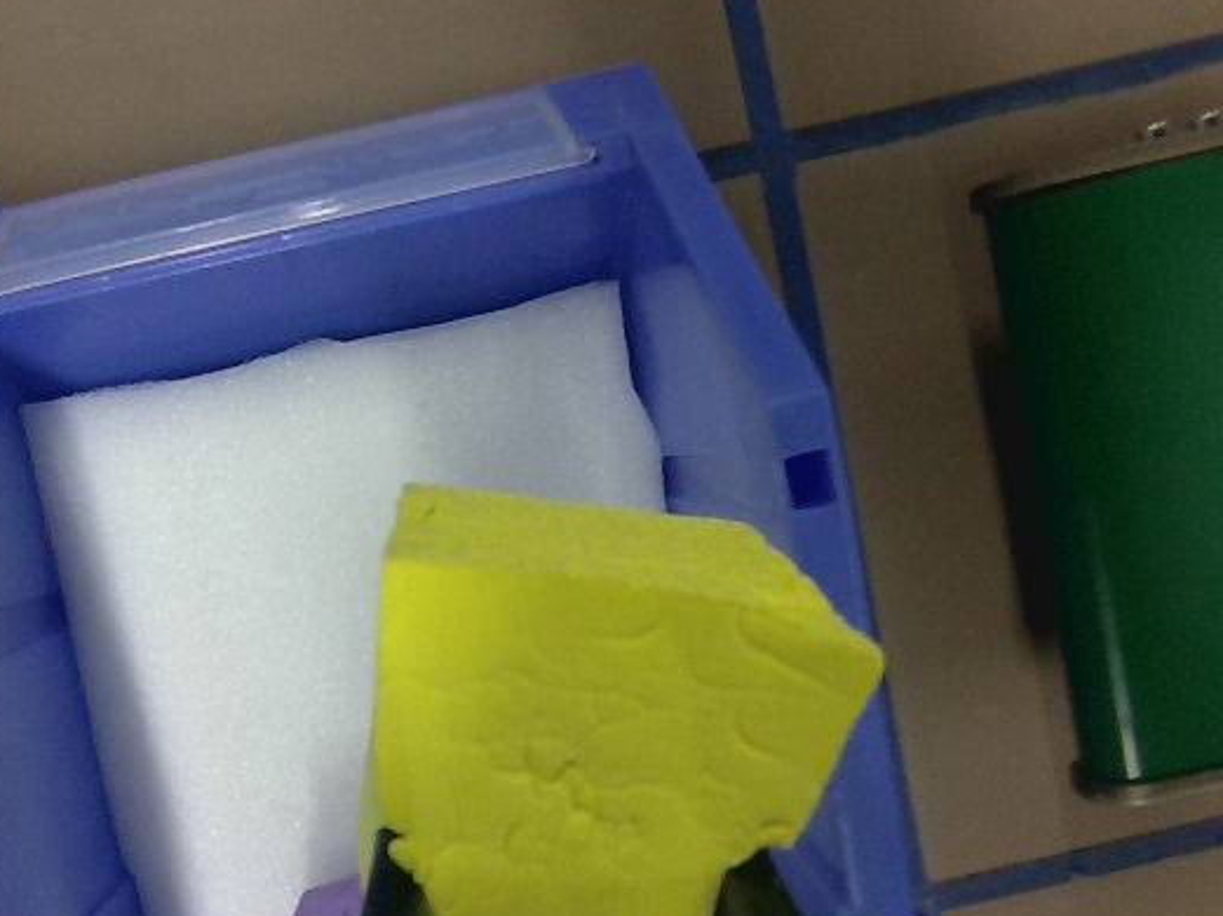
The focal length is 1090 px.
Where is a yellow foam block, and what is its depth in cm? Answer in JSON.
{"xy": [595, 776], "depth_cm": 13.4}
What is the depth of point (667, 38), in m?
0.327
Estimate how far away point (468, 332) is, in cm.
30.6
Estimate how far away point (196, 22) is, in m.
0.327
